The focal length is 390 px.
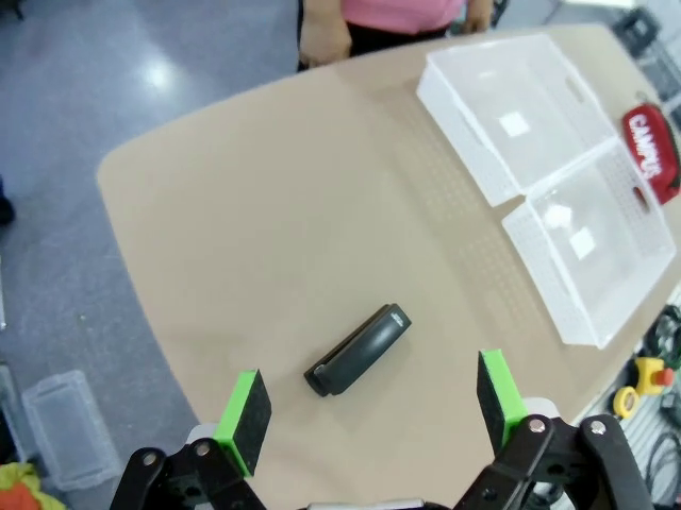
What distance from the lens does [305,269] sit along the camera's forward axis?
0.419 m

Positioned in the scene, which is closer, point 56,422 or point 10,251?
point 56,422

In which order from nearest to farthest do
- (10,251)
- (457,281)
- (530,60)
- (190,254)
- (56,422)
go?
(190,254) < (457,281) < (530,60) < (56,422) < (10,251)

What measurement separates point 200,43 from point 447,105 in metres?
1.542

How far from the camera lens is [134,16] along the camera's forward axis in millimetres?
1488

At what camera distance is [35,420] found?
98.7 cm

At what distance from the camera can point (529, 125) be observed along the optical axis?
54.0 centimetres

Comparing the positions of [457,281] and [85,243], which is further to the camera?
[85,243]

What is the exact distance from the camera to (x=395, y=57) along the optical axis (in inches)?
20.34

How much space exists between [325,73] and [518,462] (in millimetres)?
513

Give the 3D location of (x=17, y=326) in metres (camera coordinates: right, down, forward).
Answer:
(-1.198, 0.244, 1.053)

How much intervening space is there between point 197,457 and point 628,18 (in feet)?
12.039

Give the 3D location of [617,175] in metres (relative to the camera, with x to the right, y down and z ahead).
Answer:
(0.469, -0.145, 0.526)

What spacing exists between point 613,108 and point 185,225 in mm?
826

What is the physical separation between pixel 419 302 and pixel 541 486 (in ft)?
1.555

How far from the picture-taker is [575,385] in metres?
0.457

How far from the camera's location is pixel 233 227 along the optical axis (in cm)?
41.3

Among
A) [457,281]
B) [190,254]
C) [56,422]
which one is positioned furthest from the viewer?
[56,422]

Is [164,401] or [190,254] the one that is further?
[164,401]

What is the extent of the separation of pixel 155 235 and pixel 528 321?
18.41 inches

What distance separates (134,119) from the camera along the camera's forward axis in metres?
1.359

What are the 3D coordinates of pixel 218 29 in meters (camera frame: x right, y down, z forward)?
(-0.582, -1.103, 1.541)

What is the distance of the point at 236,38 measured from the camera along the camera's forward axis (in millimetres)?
1540
